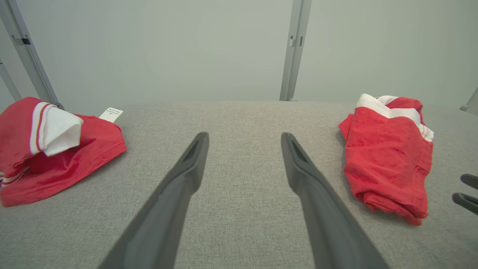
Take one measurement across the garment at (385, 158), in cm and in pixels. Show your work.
Real size ≈ 11.4 cm
Endpoints: (345, 156), (431, 162)
Size in pixels = √((431 - 345)² + (162 - 156)²) = 86 px
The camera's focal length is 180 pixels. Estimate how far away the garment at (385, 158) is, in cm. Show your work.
Distance from the camera = focal length · real size / size in pixels = 180 · 11.4 / 86 = 23.9 cm
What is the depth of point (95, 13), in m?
0.612
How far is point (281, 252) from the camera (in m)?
0.181
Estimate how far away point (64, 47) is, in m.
0.660
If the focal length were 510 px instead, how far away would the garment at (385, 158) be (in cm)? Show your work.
Distance from the camera = focal length · real size / size in pixels = 510 · 11.4 / 86 = 67.6 cm
